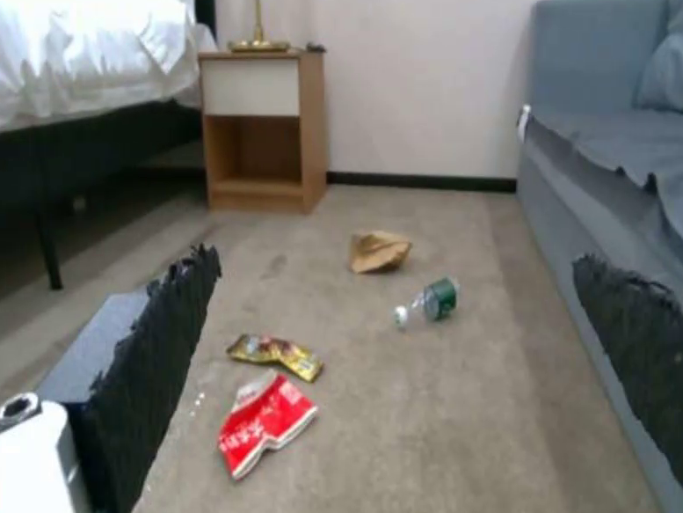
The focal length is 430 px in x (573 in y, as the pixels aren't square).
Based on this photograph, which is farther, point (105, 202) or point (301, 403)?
point (105, 202)

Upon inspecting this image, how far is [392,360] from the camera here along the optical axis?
857 mm

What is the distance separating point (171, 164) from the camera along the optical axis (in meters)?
2.078

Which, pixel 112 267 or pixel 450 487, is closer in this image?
pixel 450 487

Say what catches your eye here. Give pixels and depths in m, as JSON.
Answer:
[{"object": "green bottle", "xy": [431, 299], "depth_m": 0.952}, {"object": "red-and-white wrapper", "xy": [265, 422], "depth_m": 0.688}, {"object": "tan paper bag", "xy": [380, 251], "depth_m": 1.197}, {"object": "gold wrapper", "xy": [275, 356], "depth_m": 0.846}]

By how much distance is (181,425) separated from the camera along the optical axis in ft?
2.362

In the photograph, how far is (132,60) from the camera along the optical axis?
50.37 inches

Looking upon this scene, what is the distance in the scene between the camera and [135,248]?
4.503ft

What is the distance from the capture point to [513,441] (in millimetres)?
670

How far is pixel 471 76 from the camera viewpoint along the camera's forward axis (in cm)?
174.4

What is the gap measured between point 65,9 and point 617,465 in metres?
1.395

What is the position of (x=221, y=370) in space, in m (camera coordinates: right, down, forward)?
(-0.233, 0.167, 0.841)

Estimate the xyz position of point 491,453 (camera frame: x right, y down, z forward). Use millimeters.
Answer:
(235, 231, 652)

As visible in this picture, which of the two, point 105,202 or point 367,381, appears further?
point 105,202

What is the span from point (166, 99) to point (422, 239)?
93.3cm

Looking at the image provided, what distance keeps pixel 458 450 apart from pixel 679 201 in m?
0.396

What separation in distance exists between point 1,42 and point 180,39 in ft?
1.821

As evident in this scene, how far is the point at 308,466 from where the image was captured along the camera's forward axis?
642 mm
